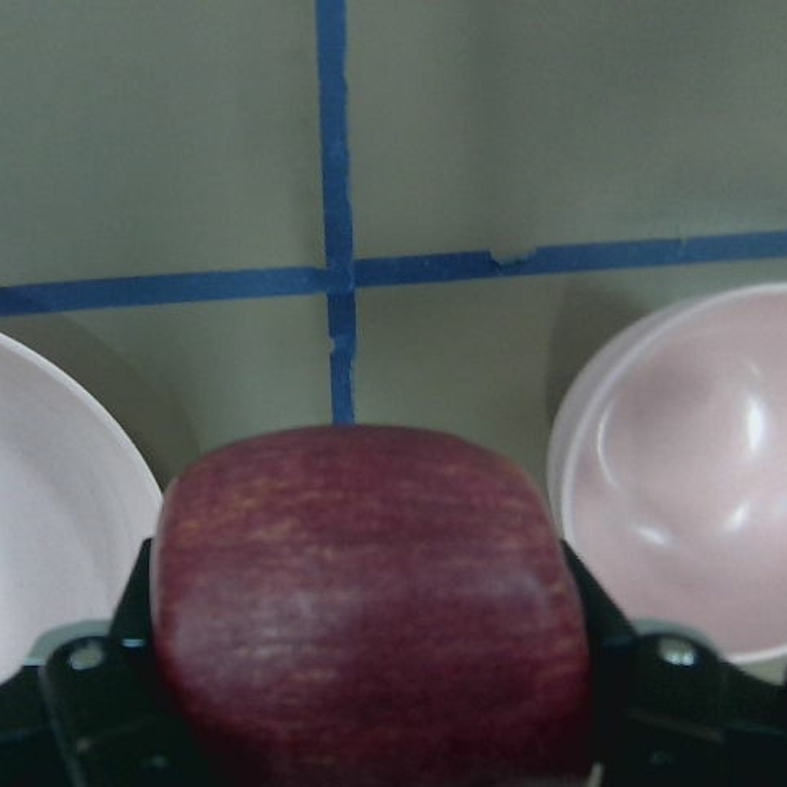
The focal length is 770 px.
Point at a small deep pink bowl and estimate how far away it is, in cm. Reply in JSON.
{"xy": [682, 438], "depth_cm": 29.5}
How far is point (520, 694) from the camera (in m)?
0.110
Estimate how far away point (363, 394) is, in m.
0.278
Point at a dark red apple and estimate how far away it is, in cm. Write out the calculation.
Location: (369, 607)
Endpoints: (153, 606), (579, 606)
Apparent size = 579 - 153 = 426 px
Actual size ~ 6.7 cm
Depth = focal length * actual size / apparent size = 770 * 6.7 / 426 = 12.1 cm
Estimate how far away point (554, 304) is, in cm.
27.9
